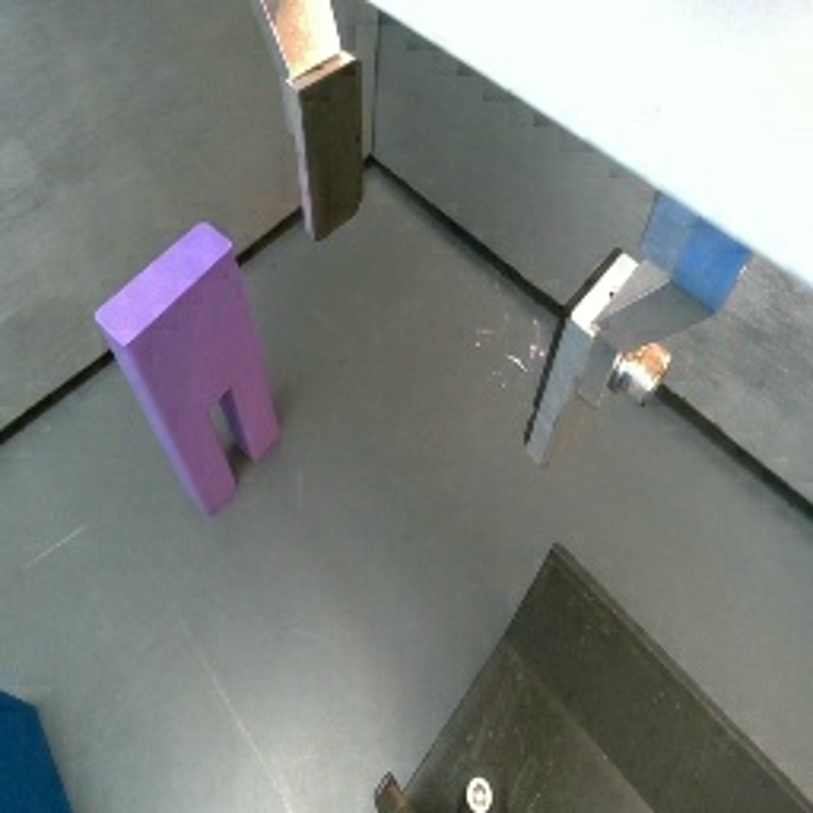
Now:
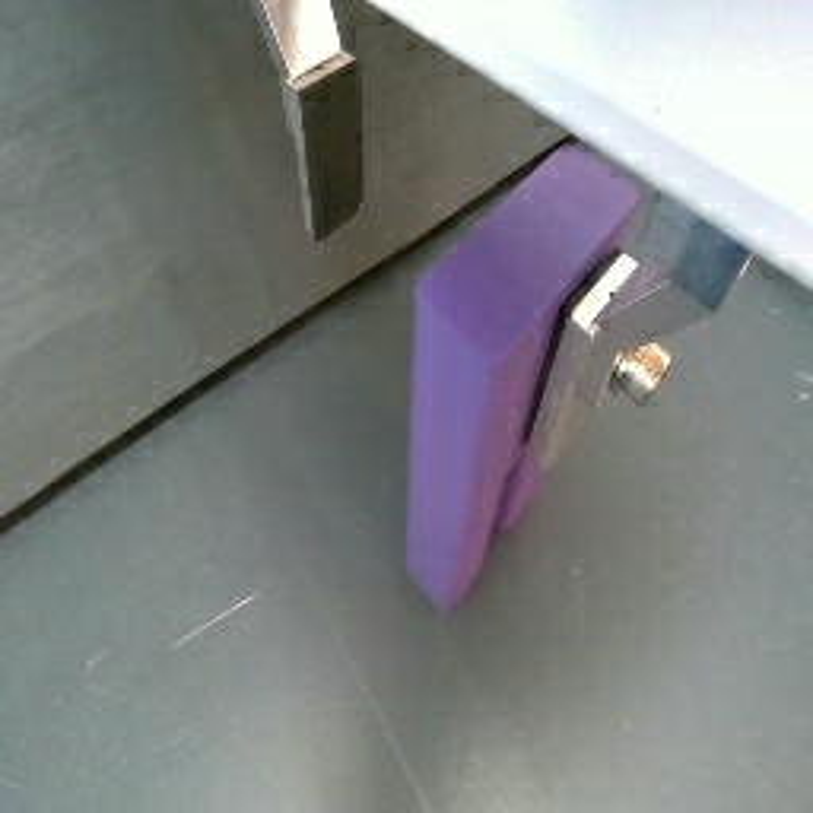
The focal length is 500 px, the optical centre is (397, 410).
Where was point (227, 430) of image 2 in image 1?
[70, 425]
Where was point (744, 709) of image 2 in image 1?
[394, 542]
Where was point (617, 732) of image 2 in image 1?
[311, 568]
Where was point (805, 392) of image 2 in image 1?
[478, 341]
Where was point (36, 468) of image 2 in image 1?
out of view
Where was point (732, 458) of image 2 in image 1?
[419, 392]
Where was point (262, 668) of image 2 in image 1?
[86, 568]
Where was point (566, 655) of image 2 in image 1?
[286, 529]
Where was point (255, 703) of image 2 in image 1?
[80, 589]
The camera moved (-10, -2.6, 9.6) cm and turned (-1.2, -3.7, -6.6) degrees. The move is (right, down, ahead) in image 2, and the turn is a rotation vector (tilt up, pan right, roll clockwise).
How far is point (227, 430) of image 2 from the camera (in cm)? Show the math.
In image 1: (70, 425)
Lens distortion: small
With the camera's turn undone = (70, 425) rotated by (1.2, 3.7, 6.6) degrees = (115, 380)
Disparity in x = 115 - 227 = -112 px
Pixels from centre = 115 - 397 = -282 px
Depth = (focal length * move right - pixels from centre * move ahead) / disparity = (500 * (-10) - (-282) * 9.6) / (-112) = (-5000 - (-2707.2)) / (-112) = -2292.8 / (-112) = 20.5 cm
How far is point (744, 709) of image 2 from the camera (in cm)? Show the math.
In image 1: (394, 542)
Lens distortion: small, but non-square pixels can throw off triangulation
Estimated depth: about 15.5 cm
